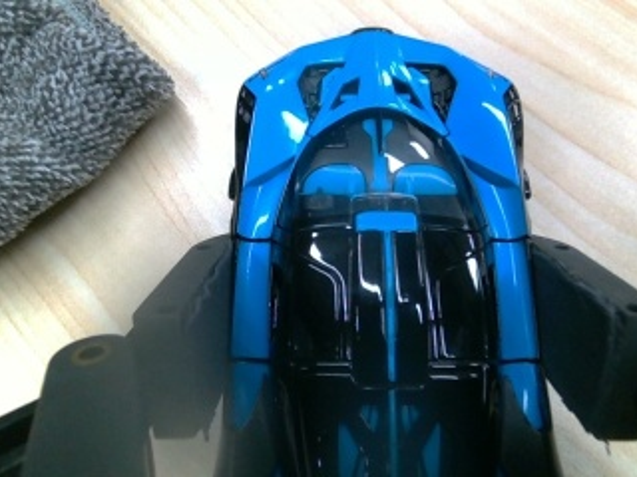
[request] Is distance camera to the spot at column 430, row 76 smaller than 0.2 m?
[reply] Yes.
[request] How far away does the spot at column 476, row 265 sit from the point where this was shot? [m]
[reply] Approximately 0.075 m.
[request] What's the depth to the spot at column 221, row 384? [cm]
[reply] Approximately 7.7 cm.
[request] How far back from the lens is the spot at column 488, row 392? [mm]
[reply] Approximately 70 mm.
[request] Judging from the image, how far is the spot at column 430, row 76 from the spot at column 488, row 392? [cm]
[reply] Approximately 6.5 cm.
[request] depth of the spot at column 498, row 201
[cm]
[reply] Approximately 7.9 cm.
